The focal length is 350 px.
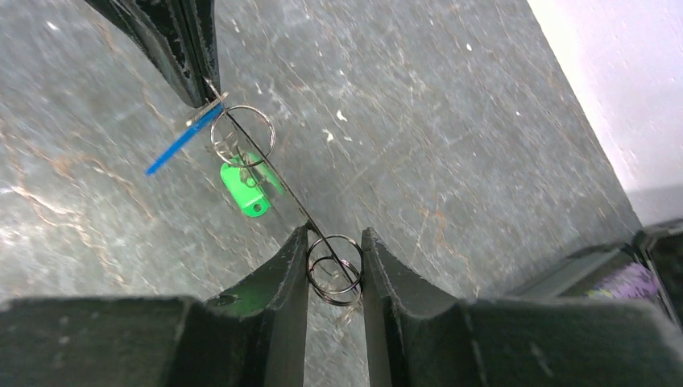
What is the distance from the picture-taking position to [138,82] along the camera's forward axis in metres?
0.264

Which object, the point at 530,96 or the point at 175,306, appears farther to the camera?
the point at 530,96

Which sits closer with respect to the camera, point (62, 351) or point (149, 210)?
point (62, 351)

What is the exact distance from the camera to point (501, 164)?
385mm

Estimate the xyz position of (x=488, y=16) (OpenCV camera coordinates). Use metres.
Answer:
(0.188, -0.226, 0.438)

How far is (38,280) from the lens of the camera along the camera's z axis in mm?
215

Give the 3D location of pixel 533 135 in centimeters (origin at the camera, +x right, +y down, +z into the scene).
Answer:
(23.3, -7.2, 41.7)

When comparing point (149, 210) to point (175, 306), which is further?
point (149, 210)

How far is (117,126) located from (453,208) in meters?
0.298

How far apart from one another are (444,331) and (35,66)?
0.319 m

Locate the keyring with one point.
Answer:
(242, 135)

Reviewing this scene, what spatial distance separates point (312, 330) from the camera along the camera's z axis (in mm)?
269

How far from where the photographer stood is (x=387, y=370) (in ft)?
0.224

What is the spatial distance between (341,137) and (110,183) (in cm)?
18.5

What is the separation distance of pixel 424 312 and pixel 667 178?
547 millimetres

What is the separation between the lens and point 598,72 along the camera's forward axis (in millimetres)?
460

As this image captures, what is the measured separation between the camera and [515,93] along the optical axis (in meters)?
0.421

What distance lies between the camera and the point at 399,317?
0.189ft
